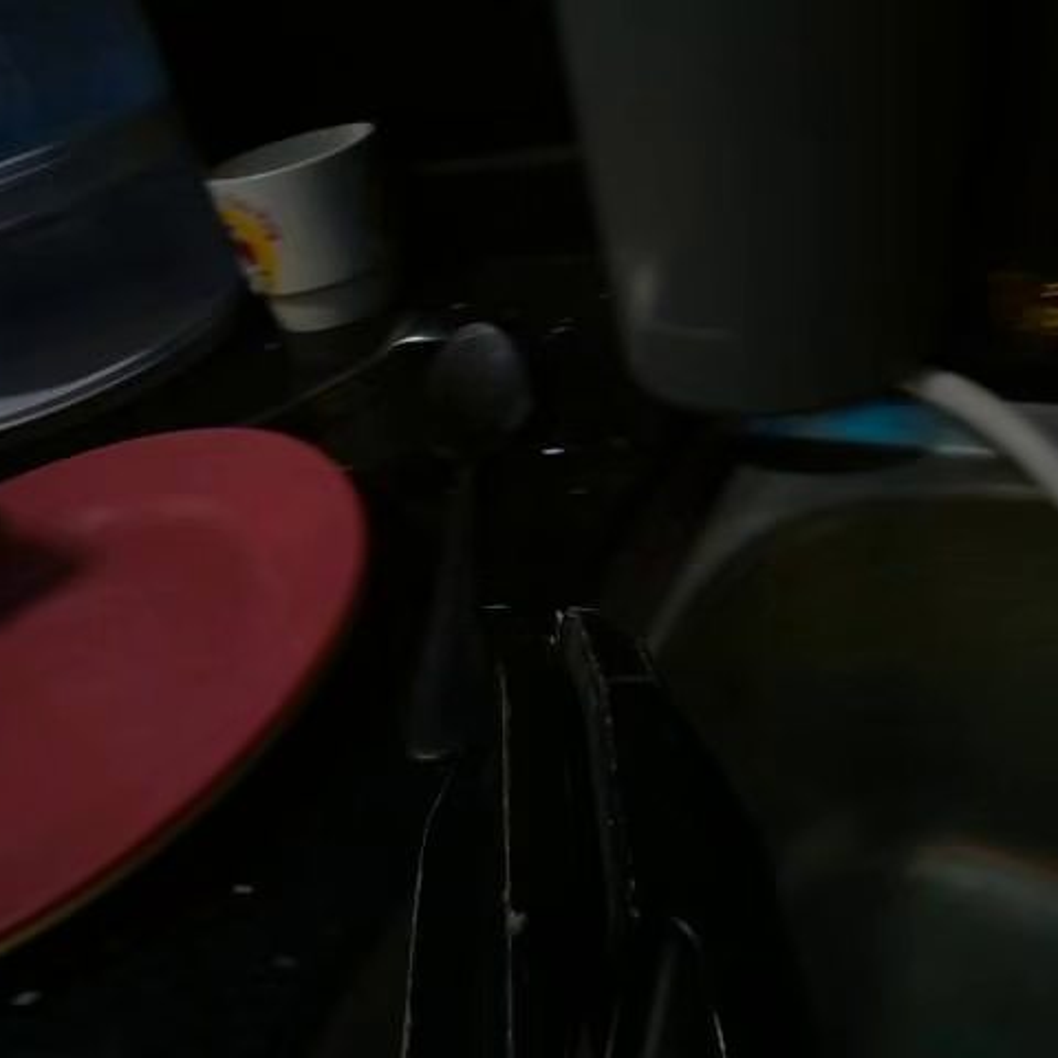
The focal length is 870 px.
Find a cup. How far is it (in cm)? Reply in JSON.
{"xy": [296, 199], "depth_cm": 40.0}
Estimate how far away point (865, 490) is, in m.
0.270
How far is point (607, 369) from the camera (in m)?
0.338
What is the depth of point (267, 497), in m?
0.283
